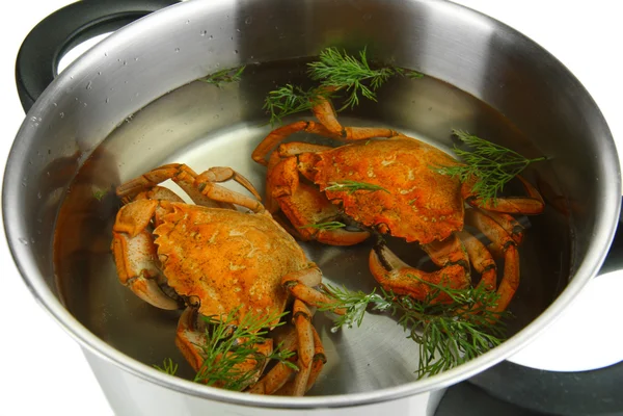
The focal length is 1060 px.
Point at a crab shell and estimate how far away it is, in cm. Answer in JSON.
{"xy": [401, 183], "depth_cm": 44.5}
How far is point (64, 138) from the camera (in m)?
0.438
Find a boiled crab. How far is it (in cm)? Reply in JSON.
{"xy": [391, 203], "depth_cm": 44.3}
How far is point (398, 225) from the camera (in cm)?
44.0
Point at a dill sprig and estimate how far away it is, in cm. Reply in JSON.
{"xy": [432, 321], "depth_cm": 41.9}
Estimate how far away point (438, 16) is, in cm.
46.2
